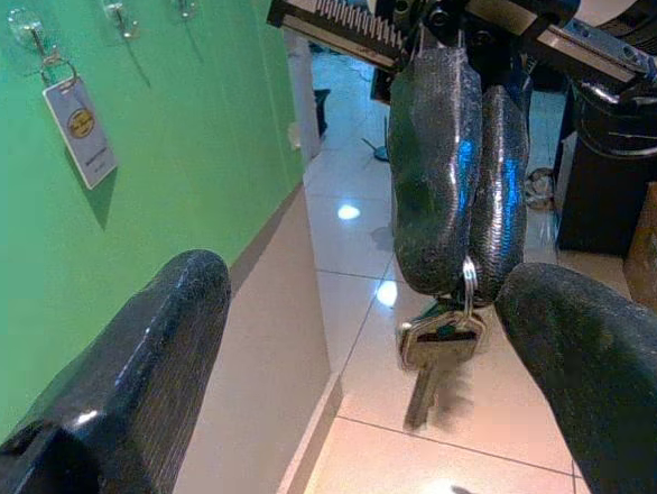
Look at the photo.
lens-to-keys seen at 434,351 distance	4 inches
sensor-to-point 518,43 distance	5 inches
distance point 409,180 to point 84,29	14 inches
point 48,34 depth value	13 inches
camera-to-point 409,180 distance	4 inches
